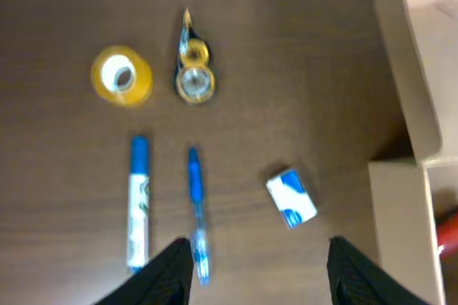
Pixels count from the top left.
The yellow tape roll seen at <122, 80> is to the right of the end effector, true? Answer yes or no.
no
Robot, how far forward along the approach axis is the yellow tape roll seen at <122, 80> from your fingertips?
about 22.5 centimetres
